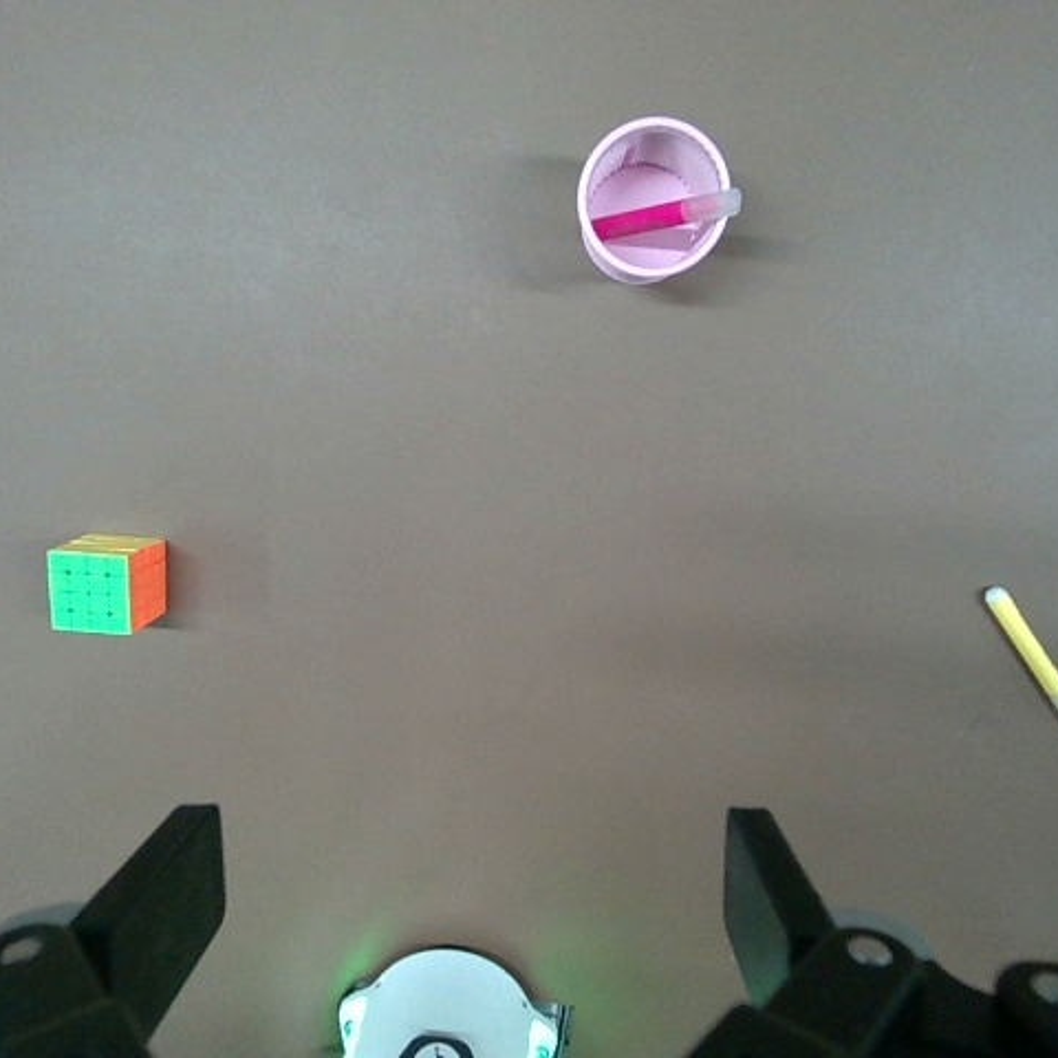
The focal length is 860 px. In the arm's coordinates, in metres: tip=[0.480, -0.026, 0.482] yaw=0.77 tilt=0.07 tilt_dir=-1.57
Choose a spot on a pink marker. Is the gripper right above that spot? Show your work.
Pink marker: pixel (706, 208)
Spot straight below the gripper: (549, 530)
Error right in the picture ≈ 0.098 m
Error up in the picture ≈ 0.204 m
Picture right, in the arm's axes = (cos(yaw), sin(yaw)) = (cos(0.77), sin(0.77)) = (0.718, 0.696)
Picture up, in the arm's axes = (-sin(yaw), cos(yaw)) = (-0.696, 0.718)
Move = error right × picture right + error up × picture up = 0.098 × (0.718, 0.696) + 0.204 × (-0.696, 0.718) = (-0.072, 0.215) m
New position = tip + move = (0.480, -0.026) + (-0.072, 0.215) = (0.408, 0.189) m
Distance to move = √((-0.072)² + 0.215²) = 0.227 m
Lined up (within 0.02 m)? 0.227 ≥ 0.02, so no
